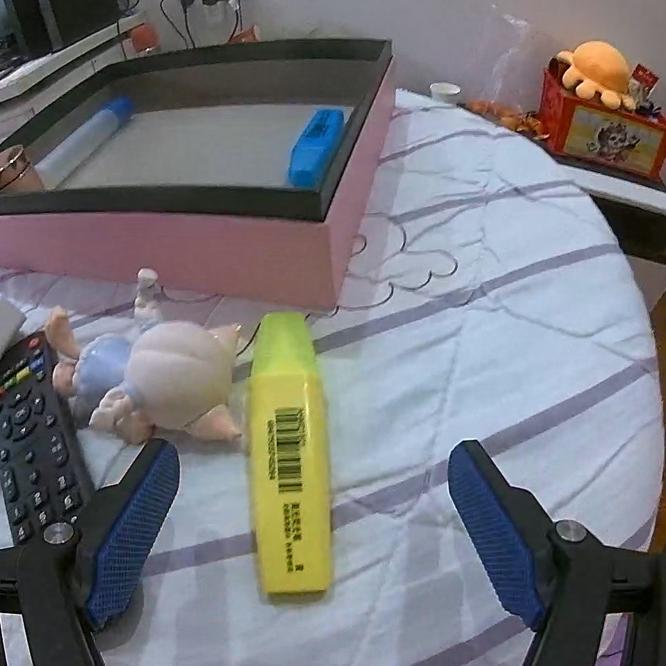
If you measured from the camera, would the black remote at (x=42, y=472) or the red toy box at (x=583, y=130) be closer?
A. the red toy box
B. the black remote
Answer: B
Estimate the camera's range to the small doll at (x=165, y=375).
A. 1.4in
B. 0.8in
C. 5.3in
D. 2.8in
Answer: C
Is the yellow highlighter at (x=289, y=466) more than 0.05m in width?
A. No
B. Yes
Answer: A
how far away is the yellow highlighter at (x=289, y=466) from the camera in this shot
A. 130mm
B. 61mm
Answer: A
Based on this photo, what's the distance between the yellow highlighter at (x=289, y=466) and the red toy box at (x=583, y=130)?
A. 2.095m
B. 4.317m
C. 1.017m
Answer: C
